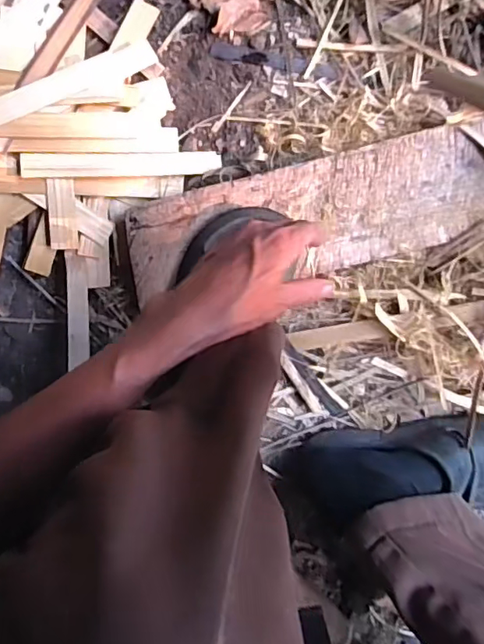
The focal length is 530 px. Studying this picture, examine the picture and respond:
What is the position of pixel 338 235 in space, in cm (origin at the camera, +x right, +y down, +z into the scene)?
(10.0, -9.5, 57.3)

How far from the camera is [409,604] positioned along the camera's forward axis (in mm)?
532

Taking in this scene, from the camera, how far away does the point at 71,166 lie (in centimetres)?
54.1

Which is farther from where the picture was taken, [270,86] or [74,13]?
[270,86]

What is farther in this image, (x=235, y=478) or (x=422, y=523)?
(x=422, y=523)

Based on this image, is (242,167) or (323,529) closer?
(242,167)

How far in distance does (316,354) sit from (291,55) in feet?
1.118

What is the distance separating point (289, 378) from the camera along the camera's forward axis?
63.9 cm

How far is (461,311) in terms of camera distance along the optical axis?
1.911 feet

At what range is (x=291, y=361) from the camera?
2.066ft

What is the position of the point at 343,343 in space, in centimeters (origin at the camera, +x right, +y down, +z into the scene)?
(11.1, 1.9, 63.0)

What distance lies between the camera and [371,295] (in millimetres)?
594

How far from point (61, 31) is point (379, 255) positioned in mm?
413

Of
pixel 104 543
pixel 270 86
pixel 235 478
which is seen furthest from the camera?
pixel 270 86

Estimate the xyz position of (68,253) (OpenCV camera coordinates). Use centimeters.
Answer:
(-19.7, -7.9, 57.8)

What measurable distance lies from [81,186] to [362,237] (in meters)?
0.308

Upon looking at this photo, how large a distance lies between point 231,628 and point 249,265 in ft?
0.774

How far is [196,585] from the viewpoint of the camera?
17.0 cm

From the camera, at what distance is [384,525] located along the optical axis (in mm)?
554

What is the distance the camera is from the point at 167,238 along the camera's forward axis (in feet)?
1.819

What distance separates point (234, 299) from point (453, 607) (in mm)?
337

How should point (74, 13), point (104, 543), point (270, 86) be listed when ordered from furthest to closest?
point (270, 86)
point (74, 13)
point (104, 543)

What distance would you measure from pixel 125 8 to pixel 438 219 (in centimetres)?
42.0
